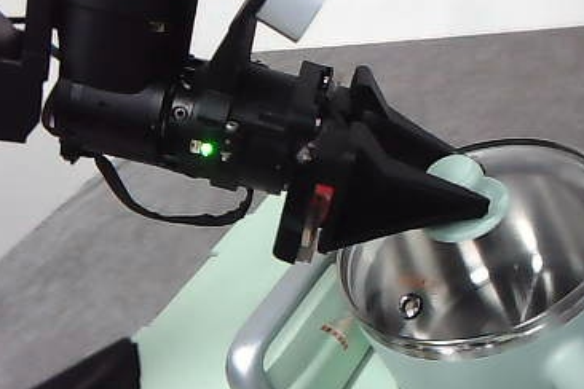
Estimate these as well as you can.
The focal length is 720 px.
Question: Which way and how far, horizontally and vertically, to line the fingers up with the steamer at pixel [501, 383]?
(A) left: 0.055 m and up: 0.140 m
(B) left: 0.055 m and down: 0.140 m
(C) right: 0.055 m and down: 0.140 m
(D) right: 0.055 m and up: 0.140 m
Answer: C

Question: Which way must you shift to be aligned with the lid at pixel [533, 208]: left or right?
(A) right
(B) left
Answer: A

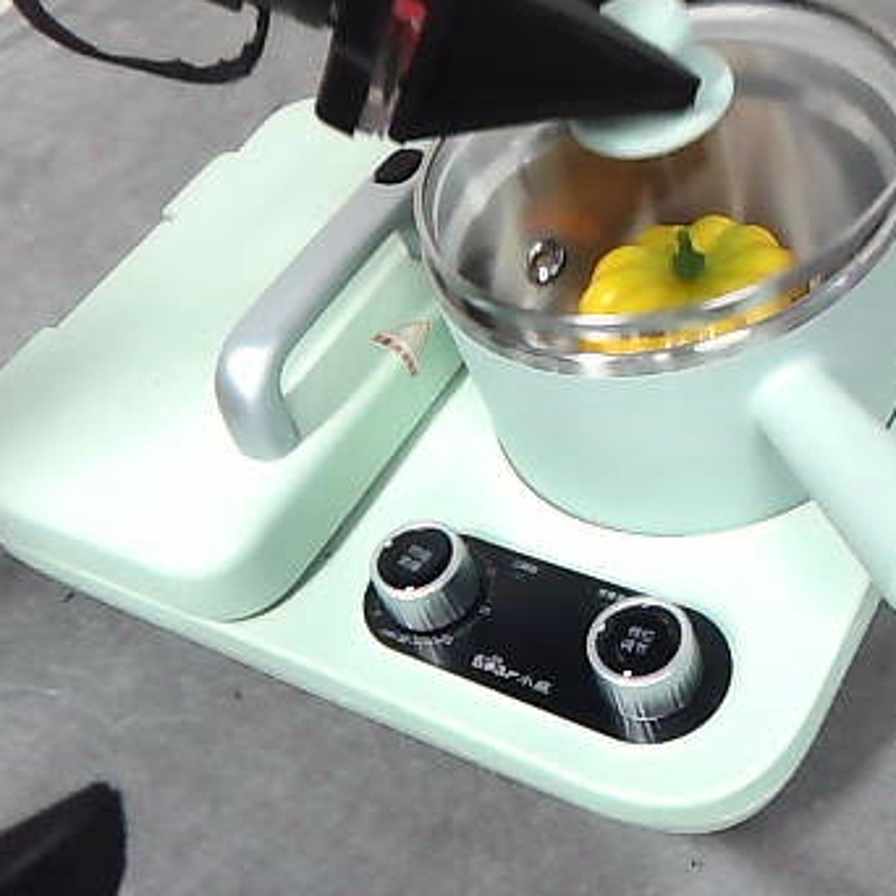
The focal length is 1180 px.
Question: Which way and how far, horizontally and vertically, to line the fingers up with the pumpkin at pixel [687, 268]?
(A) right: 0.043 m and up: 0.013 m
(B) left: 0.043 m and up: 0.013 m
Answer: A

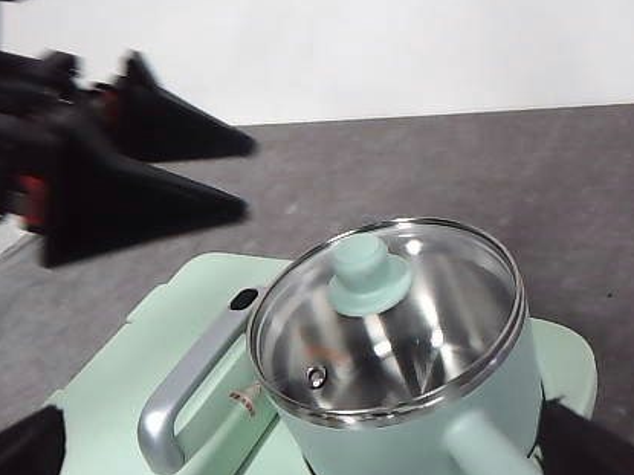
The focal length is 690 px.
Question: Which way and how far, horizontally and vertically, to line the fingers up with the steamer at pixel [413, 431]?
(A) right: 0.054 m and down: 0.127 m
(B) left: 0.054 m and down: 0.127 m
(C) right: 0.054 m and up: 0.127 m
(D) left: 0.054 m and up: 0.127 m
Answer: A

